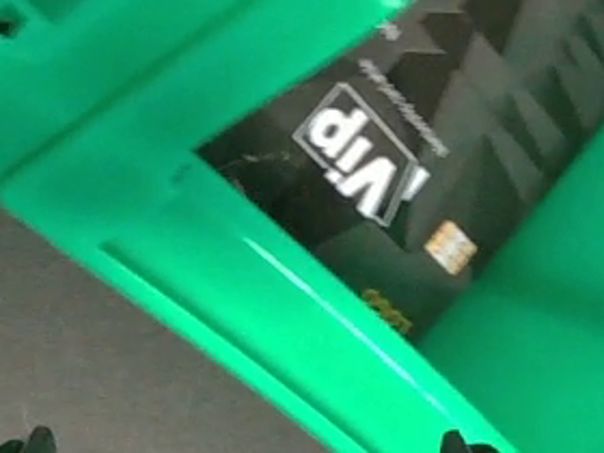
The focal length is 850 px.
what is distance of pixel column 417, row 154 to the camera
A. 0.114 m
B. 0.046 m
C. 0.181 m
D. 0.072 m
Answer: C.
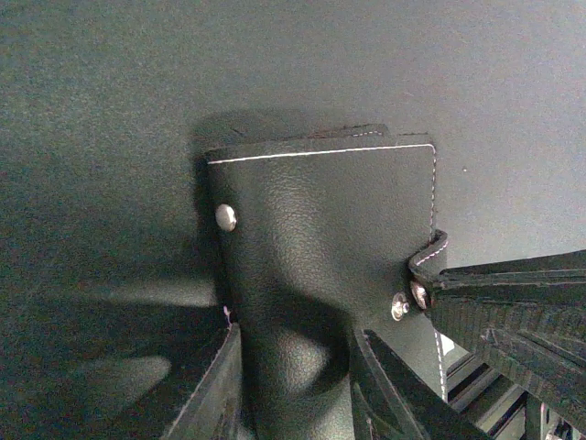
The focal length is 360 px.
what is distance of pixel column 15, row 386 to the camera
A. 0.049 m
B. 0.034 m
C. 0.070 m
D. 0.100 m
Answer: C.
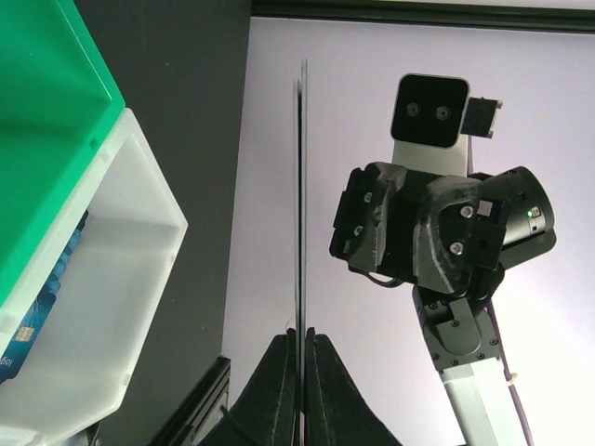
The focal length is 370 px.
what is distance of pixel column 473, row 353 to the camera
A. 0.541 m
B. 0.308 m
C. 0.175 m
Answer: B.
